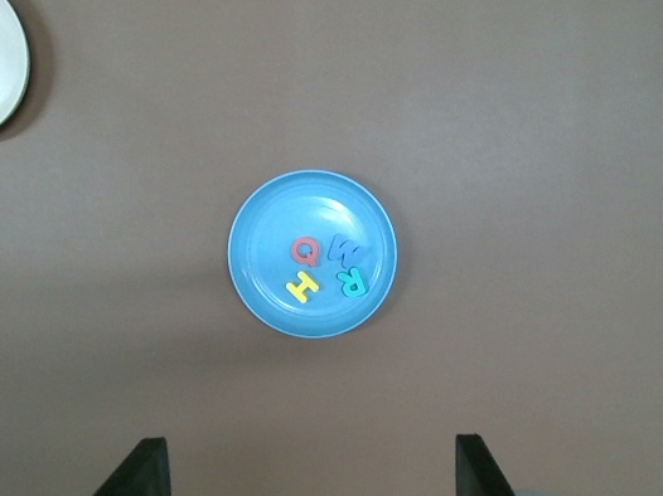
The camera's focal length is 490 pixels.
Along the direction of approach, how far does the blue plate at pixel (313, 238) lie ahead of the tips, in inches? Just the number. Answer: 16.8
How much should the hand move in the plane normal to the approach direction to point right at the blue plate at pixel (313, 238), in inches? Answer: left: 0.9 and up: 1.7
